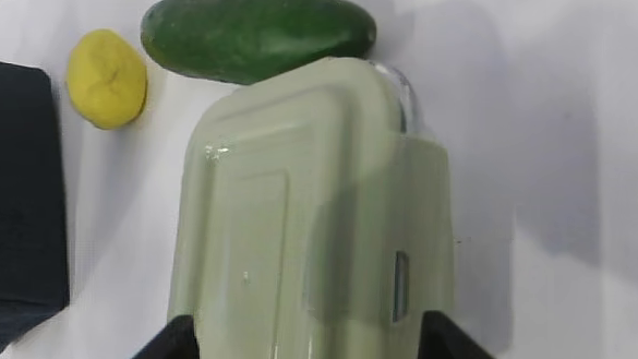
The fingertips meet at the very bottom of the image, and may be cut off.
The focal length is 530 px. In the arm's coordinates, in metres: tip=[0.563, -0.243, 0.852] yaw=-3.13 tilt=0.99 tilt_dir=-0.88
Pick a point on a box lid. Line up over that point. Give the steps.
Box lid: pixel (307, 312)
Going straight down, the gripper lands at: (364, 354)
Offset right in the picture ≈ -0.017 m
Offset up in the picture ≈ 0.012 m
Picture right, in the arm's axes = (cos(yaw), sin(yaw)) = (cos(-3.13), sin(-3.13)) = (-1.000, -0.012)
Picture up, in the arm's axes = (-sin(yaw), cos(yaw)) = (0.012, -1.000)
Move = offset right * picture right + offset up * picture up = -0.017 * (-1.000, -0.012) + 0.012 * (0.012, -1.000) = (0.017, -0.012) m
Goal = tip + move = (0.563, -0.243) + (0.017, -0.012) = (0.580, -0.255) m
Distance to move = sqrt(0.017^2 + (-0.012)^2) = 0.021 m
Lined up before moving (within 0.02 m)? 0.021 >= 0.02, so no
